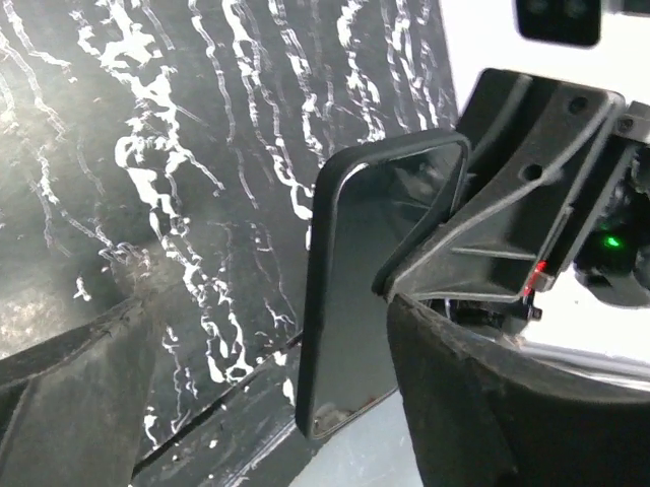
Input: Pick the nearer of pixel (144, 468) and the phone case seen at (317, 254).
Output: the phone case seen at (317, 254)
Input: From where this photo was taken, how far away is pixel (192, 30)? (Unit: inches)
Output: 12.9 inches
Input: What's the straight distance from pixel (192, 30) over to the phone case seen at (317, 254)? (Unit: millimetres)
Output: 257 millimetres
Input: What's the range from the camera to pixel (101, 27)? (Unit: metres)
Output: 0.274 metres
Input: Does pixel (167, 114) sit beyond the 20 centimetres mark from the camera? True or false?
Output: true
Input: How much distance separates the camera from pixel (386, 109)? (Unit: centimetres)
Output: 53.5 centimetres
